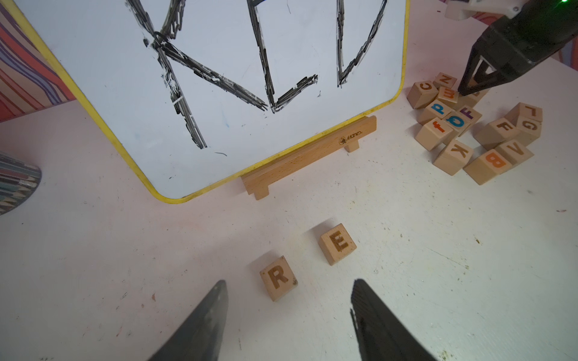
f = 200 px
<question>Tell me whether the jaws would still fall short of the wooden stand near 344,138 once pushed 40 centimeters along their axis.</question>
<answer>No.</answer>
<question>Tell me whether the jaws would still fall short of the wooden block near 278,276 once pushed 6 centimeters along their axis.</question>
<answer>Yes.</answer>
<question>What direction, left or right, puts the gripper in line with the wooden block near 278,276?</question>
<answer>left</answer>
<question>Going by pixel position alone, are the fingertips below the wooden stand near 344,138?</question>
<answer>Yes.</answer>
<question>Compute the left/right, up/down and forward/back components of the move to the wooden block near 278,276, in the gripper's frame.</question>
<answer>Left: 1.2 centimeters / down: 8.7 centimeters / forward: 7.8 centimeters.</answer>
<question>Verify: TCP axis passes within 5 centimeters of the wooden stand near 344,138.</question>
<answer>No.</answer>
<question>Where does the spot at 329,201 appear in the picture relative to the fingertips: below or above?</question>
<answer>Above.</answer>
